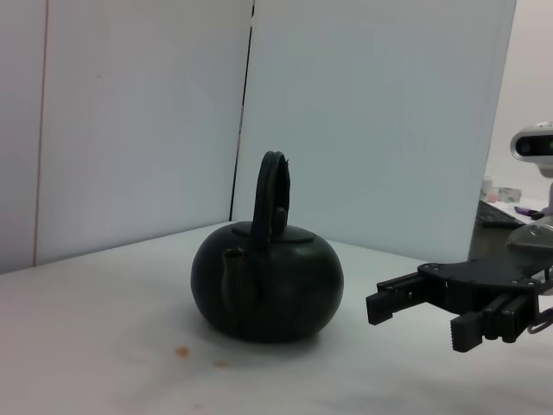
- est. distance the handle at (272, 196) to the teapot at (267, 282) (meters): 0.07
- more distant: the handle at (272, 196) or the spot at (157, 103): spot at (157, 103)
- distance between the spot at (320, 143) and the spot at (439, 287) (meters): 0.53
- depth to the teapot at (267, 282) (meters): 0.41
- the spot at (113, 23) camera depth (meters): 0.61
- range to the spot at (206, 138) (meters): 0.83
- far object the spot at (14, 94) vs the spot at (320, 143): spot at (320, 143)
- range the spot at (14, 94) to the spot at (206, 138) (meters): 0.35
